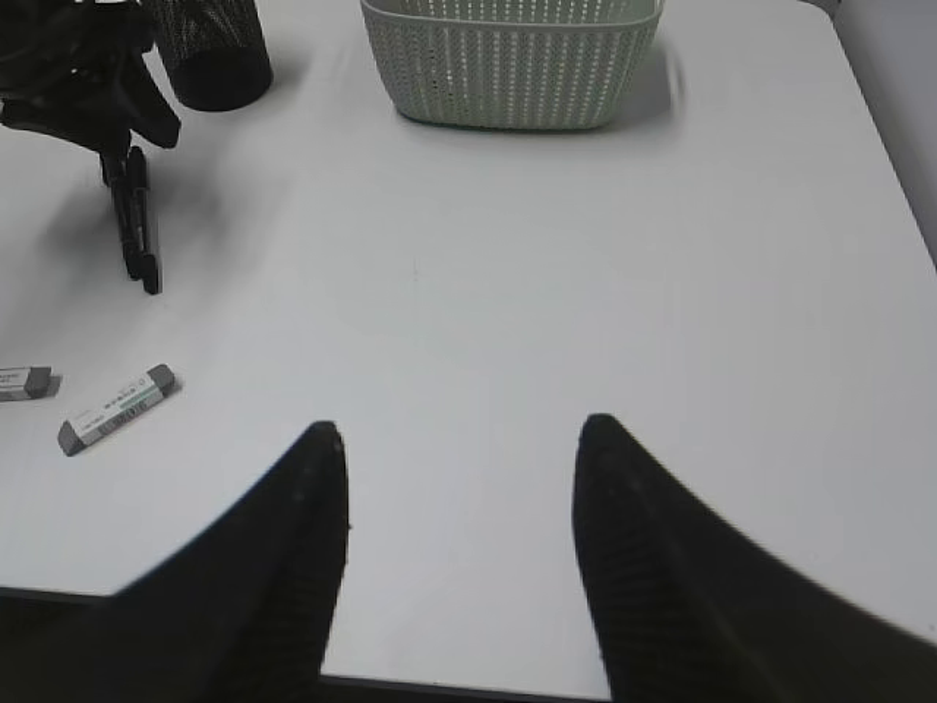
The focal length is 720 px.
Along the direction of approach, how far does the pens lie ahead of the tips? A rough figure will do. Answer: About 14 inches, forward only.
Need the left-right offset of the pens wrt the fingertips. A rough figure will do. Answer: For the pens: 8 inches to the left.
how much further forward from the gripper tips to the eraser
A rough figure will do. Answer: I'd say 9 inches.
